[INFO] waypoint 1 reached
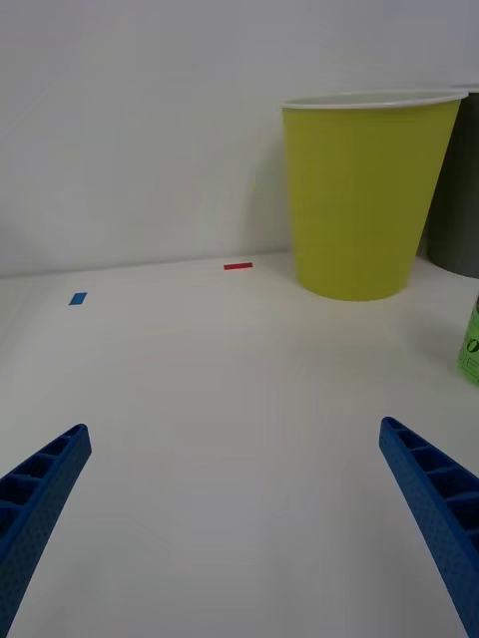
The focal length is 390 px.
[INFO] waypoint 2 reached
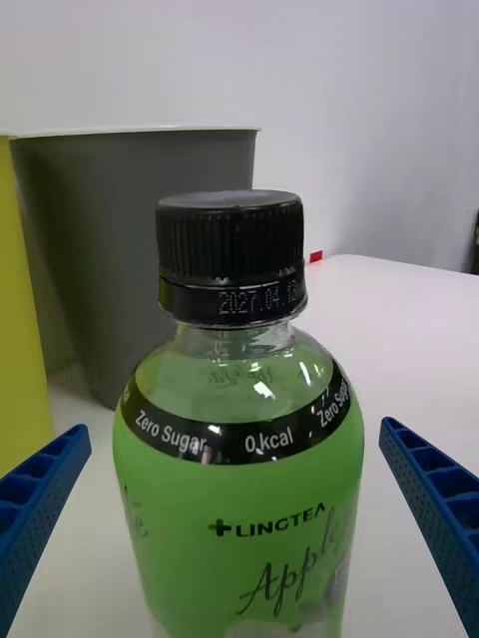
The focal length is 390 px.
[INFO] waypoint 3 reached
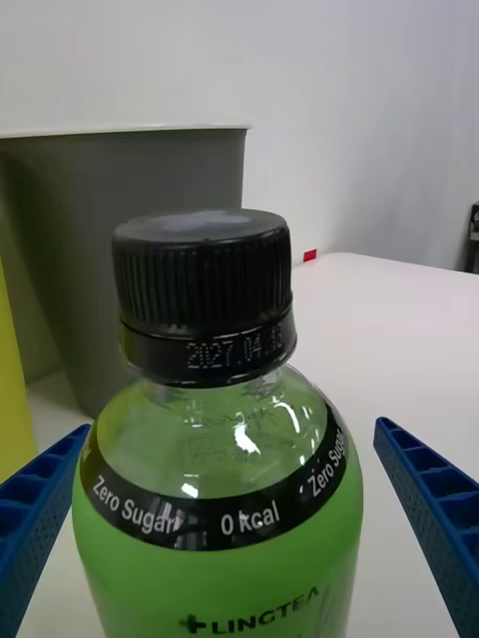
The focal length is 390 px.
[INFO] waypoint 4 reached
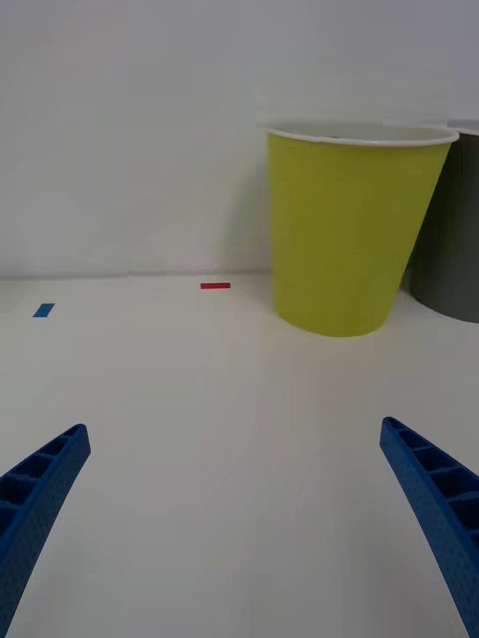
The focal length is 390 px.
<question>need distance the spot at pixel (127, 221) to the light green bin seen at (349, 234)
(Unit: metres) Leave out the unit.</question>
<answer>0.336</answer>
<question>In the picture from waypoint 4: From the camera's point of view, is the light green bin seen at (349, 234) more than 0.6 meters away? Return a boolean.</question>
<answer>False</answer>
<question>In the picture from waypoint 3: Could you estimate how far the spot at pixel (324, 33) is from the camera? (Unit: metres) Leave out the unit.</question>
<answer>0.606</answer>
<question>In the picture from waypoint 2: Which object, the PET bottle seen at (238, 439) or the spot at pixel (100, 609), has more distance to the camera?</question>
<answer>spot at pixel (100, 609)</answer>
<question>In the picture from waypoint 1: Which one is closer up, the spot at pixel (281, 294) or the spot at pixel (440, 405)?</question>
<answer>spot at pixel (440, 405)</answer>
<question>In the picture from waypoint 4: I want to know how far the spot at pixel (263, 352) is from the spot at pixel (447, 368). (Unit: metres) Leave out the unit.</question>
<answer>0.207</answer>
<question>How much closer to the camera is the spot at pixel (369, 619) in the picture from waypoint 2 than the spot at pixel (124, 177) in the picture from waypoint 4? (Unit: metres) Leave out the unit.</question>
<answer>0.355</answer>
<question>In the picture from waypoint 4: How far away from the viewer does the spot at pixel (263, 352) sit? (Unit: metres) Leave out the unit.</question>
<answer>0.463</answer>
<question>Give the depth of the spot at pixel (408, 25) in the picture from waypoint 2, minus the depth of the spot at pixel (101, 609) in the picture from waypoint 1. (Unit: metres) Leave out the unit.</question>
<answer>0.561</answer>
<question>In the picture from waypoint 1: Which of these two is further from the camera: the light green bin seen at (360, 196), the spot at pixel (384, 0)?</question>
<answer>spot at pixel (384, 0)</answer>
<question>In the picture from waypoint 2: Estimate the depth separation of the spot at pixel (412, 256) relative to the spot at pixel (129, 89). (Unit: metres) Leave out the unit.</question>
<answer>0.678</answer>
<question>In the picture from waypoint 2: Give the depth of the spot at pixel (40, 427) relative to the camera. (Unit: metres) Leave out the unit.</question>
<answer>0.256</answer>
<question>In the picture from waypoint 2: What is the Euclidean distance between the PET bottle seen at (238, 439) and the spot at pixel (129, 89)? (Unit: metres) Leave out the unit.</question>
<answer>0.446</answer>
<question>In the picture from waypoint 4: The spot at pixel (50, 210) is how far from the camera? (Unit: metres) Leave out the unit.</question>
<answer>0.567</answer>
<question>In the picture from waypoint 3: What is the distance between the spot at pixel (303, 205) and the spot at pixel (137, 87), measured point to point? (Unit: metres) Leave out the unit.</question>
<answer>0.360</answer>
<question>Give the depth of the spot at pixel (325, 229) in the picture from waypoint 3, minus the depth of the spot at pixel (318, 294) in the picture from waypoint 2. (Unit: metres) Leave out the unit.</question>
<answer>0.155</answer>
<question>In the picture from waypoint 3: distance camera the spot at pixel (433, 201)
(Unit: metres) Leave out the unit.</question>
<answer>1.119</answer>
